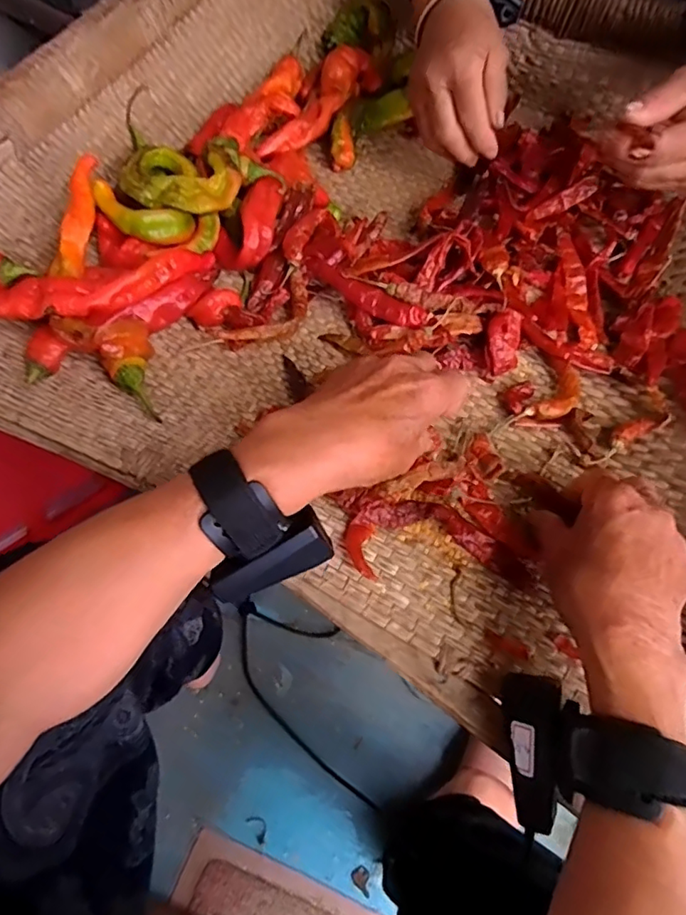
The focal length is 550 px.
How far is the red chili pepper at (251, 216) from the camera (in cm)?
44.2
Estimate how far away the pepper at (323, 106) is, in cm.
51.8
